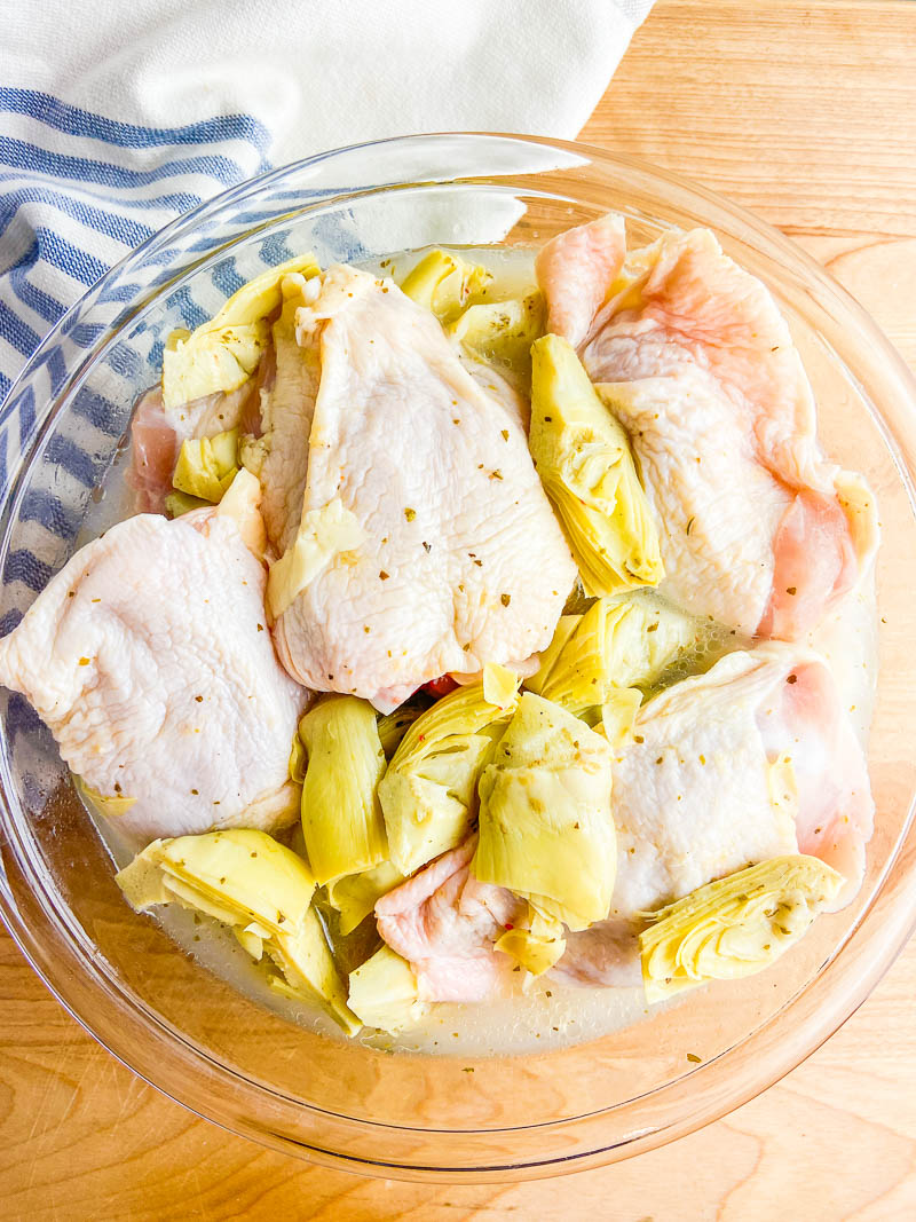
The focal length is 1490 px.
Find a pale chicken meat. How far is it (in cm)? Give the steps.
Pixel: (409, 509)
Opposite edges: (372, 277), (435, 677)
Span in the image = √((435 - 372)² + (677 - 277)²) = 405 px
Physical span ≈ 11.6 cm
Depth = focal length · physical span / span in the image = 1490 · 11.6 / 405 = 42.7 cm
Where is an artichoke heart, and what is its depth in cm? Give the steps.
Pixel: (590, 474)
Opposite edges: (542, 338), (632, 586)
Span in the image = √((632 - 542)² + (586 - 338)²) = 264 px
Physical span ≈ 7.7 cm
Depth = focal length · physical span / span in the image = 1490 · 7.7 / 264 = 43.5 cm
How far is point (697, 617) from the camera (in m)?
0.459
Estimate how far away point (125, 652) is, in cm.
43.2
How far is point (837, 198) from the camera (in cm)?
54.3
